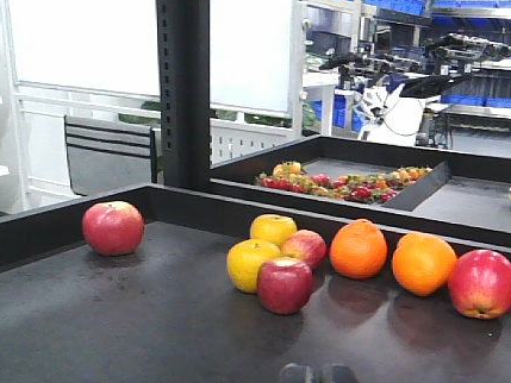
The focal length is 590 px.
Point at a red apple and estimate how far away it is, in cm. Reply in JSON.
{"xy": [484, 281], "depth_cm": 80.3}
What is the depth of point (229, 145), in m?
1.938
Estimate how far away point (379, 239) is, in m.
0.939
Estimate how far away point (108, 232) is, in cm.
95.4
